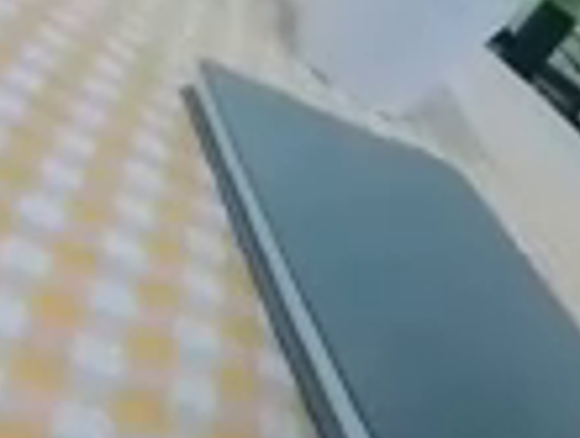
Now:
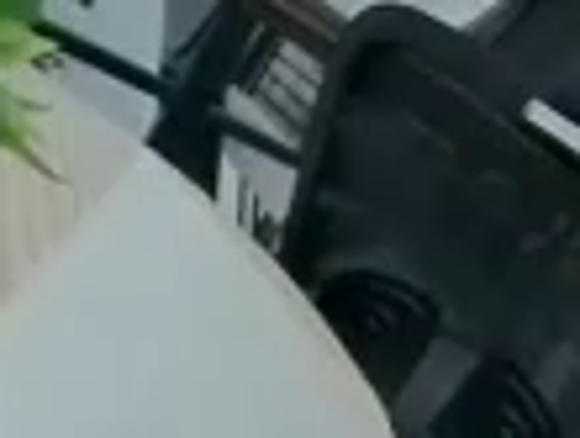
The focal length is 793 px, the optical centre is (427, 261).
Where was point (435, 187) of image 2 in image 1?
out of view
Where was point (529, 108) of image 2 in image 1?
out of view
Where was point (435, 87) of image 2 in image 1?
out of view
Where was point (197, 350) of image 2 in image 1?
out of view
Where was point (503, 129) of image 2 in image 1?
out of view
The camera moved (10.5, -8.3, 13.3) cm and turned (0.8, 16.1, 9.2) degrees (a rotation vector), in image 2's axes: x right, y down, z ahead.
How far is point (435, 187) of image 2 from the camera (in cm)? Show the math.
Match in image 1: out of view, so can't triangulate
Depth by eye ≈ 73.3 cm
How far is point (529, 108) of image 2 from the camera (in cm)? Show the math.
Match in image 1: out of view, so can't triangulate
Depth by eye ≈ 63.9 cm
